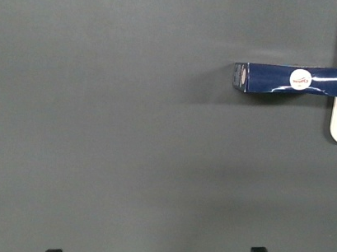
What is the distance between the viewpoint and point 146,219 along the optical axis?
596 millimetres

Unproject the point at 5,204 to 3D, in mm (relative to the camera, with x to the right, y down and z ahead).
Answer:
(-304, 147, 593)

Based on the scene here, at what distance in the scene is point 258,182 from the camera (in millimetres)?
570

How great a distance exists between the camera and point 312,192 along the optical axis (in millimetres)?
571

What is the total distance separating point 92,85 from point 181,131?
0.167 meters

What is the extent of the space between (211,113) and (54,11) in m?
0.296

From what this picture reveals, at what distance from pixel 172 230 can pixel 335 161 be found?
325mm

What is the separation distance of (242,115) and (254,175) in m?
0.114

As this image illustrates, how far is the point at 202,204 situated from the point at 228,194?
0.053 metres

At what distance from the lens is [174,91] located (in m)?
0.537

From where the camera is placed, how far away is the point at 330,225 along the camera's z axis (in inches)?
22.99

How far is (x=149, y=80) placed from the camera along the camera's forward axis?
0.533 m

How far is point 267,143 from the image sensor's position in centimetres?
55.4

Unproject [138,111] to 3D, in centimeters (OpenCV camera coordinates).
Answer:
(-5.1, -2.4, 54.6)

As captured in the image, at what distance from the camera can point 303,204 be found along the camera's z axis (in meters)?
0.576

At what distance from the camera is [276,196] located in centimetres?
57.4

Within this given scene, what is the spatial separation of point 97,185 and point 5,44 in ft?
0.910

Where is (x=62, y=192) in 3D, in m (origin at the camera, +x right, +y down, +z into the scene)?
(-0.194, 0.122, 0.586)
